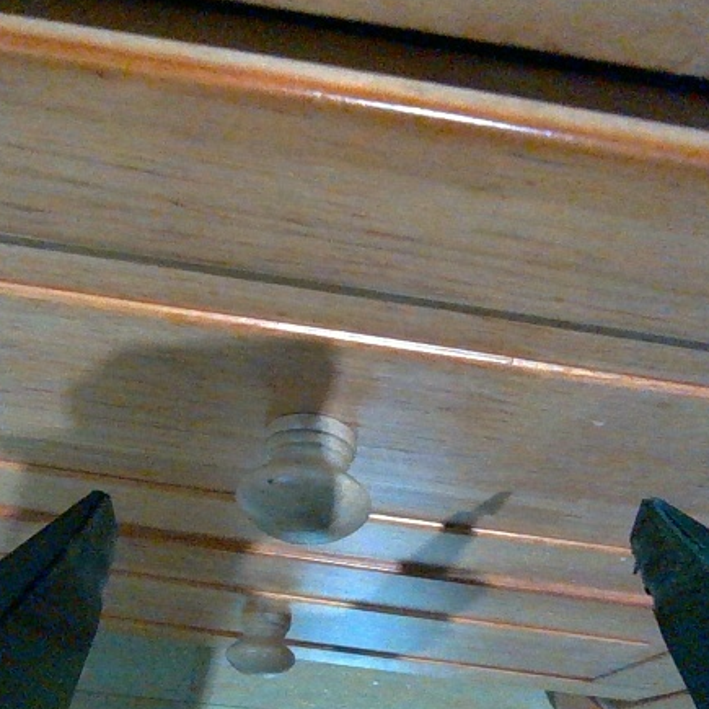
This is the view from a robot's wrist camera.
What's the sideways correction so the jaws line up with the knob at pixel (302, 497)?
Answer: left 1.1 cm
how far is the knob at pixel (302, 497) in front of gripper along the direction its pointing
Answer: 1.0 cm
